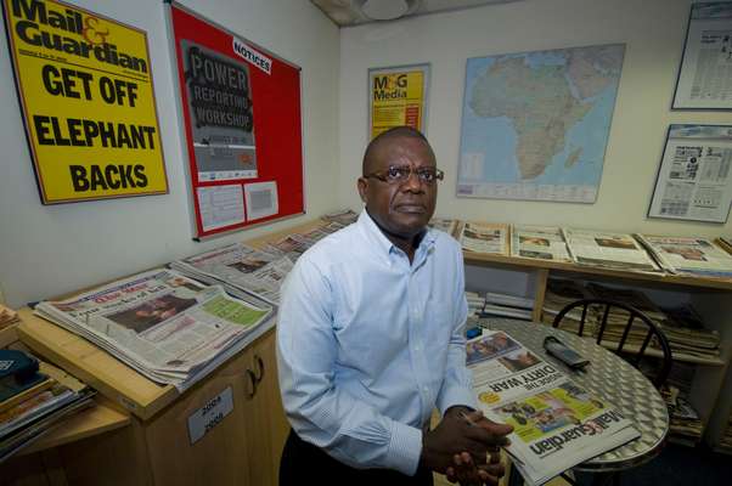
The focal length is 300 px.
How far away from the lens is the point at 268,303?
3.49 ft

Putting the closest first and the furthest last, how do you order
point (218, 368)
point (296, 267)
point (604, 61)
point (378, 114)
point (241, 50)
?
point (296, 267), point (218, 368), point (241, 50), point (604, 61), point (378, 114)

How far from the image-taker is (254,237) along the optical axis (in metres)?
1.65

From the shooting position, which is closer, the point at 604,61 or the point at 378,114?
the point at 604,61

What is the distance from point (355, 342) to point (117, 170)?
97 centimetres

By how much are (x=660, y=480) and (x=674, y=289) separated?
1.02 metres

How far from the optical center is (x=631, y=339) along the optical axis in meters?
1.62

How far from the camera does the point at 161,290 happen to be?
1.00m

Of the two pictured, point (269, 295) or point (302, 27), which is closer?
point (269, 295)

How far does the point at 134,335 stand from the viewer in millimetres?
793

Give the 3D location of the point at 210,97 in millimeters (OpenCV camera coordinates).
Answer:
(-660, -619, 1298)

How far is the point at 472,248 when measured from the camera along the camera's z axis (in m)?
1.74

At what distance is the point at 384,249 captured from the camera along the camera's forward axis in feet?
2.59

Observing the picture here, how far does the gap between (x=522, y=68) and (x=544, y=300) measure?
1411 millimetres

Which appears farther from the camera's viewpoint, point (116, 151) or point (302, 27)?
point (302, 27)

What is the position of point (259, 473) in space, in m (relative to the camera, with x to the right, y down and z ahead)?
(-0.40, 0.87, 1.15)

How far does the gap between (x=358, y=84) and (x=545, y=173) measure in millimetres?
1437

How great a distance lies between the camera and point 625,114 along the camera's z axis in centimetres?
175

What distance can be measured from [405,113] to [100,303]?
6.52ft

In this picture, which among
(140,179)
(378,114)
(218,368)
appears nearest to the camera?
(218,368)

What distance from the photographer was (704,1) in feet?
5.09

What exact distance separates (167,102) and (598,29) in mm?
2249

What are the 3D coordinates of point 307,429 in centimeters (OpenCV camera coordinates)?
(-14, 43, 70)
